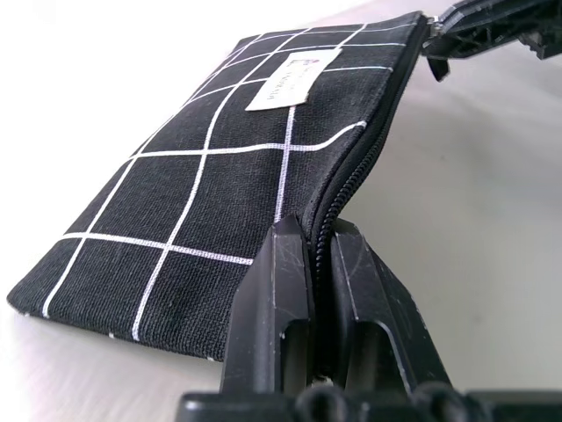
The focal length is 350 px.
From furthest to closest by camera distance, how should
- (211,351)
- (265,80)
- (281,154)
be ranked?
(265,80), (281,154), (211,351)

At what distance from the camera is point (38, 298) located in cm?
11.6

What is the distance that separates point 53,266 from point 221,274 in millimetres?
67

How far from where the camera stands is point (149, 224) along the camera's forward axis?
0.125 metres

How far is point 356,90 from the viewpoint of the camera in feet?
0.419

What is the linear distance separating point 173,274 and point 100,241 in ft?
0.123

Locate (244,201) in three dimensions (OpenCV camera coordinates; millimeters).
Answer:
(-12, -4, 119)

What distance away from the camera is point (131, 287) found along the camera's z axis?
4.38 inches

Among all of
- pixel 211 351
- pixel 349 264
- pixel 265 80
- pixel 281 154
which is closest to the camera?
pixel 349 264

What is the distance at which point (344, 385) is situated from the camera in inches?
2.52

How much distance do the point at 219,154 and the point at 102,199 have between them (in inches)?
2.13

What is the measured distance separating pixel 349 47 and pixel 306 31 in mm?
49

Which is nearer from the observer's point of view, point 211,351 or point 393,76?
point 211,351

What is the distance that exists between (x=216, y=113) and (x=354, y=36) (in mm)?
81

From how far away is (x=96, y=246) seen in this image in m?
0.125

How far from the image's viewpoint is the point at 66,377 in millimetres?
114

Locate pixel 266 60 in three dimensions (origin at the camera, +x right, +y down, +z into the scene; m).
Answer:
(-0.008, -0.081, 0.183)

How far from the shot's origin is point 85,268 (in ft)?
0.392

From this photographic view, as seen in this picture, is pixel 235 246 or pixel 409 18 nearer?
pixel 235 246

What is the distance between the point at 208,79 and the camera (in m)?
0.199

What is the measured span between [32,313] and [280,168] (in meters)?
0.100

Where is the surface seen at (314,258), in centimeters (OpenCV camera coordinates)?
(0.7, 1.0, 7.7)

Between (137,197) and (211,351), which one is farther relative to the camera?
(137,197)
